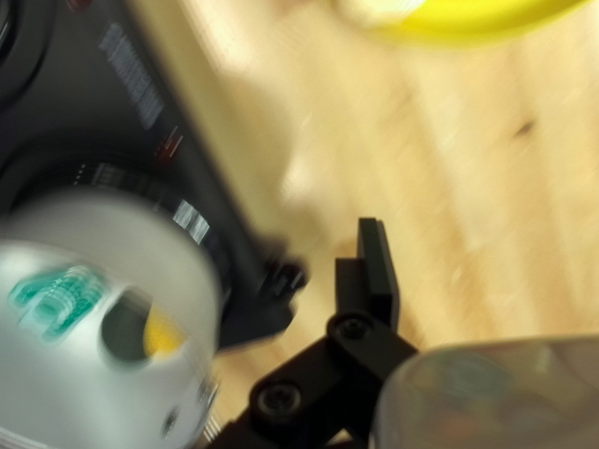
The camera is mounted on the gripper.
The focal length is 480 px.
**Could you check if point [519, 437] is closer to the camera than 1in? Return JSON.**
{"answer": false}

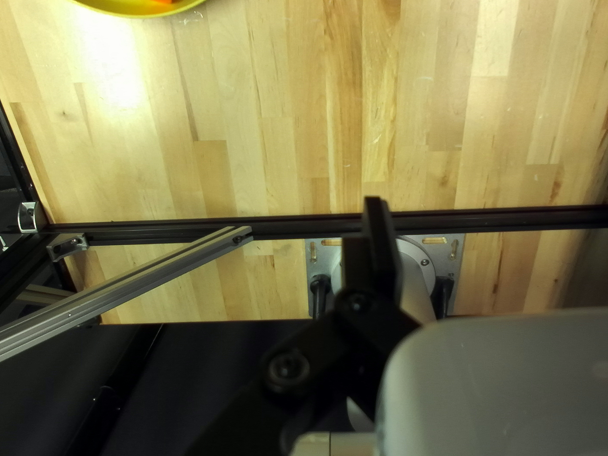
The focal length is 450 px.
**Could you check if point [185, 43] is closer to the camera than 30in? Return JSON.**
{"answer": true}

